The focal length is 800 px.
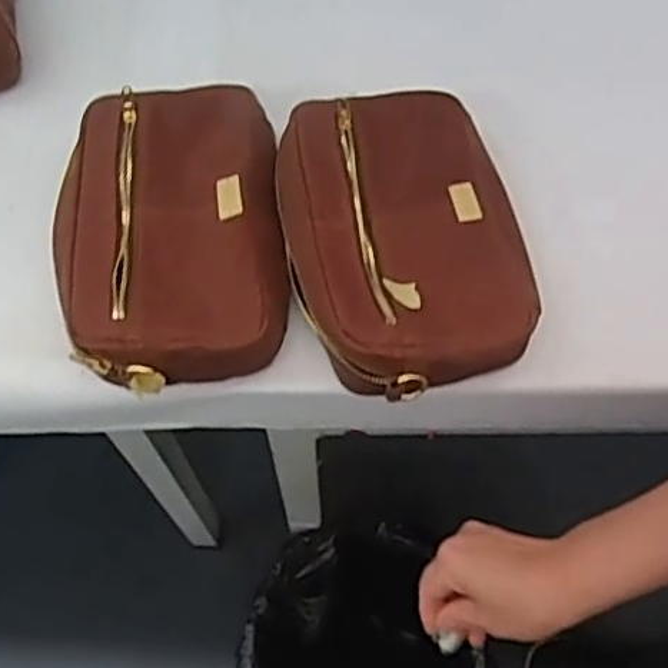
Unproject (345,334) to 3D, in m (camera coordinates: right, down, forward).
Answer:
(0.006, -0.002, 0.453)

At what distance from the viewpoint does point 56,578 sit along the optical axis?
6.164 ft

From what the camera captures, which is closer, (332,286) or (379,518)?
(332,286)

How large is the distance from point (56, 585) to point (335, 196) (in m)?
1.651

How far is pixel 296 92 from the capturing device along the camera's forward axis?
3.903 feet

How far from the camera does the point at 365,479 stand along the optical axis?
0.983 m

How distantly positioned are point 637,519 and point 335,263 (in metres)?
0.222

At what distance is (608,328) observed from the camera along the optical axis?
20.08 inches

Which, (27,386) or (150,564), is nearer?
(27,386)

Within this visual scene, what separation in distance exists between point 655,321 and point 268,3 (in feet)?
2.532

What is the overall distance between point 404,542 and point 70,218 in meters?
0.640

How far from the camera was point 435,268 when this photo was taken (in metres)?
0.476

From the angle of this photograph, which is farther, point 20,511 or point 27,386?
point 20,511

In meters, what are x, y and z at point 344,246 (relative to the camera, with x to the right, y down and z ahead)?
(0.006, -0.054, 0.477)

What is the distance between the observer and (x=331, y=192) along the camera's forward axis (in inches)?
19.37

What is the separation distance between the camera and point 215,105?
52.1cm

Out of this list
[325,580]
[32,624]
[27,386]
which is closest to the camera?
[27,386]

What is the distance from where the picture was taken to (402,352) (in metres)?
0.447

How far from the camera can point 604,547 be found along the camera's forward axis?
48.3 cm

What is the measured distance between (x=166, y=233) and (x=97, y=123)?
9.8 centimetres

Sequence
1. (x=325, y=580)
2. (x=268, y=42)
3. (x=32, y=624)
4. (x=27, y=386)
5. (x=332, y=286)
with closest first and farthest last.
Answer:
1. (x=332, y=286)
2. (x=27, y=386)
3. (x=325, y=580)
4. (x=268, y=42)
5. (x=32, y=624)

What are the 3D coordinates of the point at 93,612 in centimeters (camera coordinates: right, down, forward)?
(-54.4, 61.6, 189.2)

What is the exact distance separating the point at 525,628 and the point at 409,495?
47.3 cm
